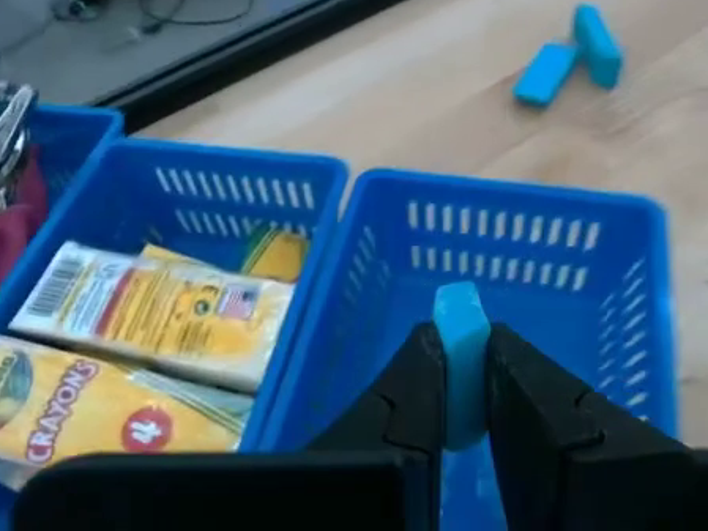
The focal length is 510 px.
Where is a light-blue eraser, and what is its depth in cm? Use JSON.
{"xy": [459, 317], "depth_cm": 9.9}
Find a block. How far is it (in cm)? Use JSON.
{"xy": [592, 35], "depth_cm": 29.3}
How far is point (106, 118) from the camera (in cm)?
23.5
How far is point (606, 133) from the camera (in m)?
0.279
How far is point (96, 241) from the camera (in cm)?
21.6
